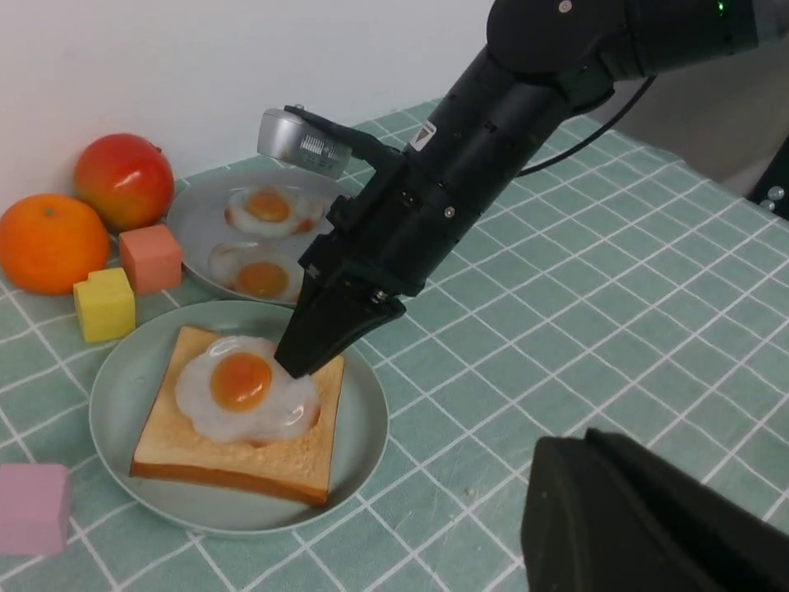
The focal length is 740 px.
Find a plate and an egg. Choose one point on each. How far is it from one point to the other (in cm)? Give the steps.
Plate: at (214, 511), depth ≈ 41.4 cm
Egg: at (244, 404), depth ≈ 43.7 cm
Gap across the image ≈ 5.8 cm
Depth gap = 43.7 - 41.4 = 2.3 cm
Straight-line distance = √(gap across the image² + depth gap²) = √(5.8² + 2.3²) = 6.2 cm
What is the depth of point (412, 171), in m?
0.377
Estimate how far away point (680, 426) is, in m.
0.528
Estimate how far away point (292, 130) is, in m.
0.385
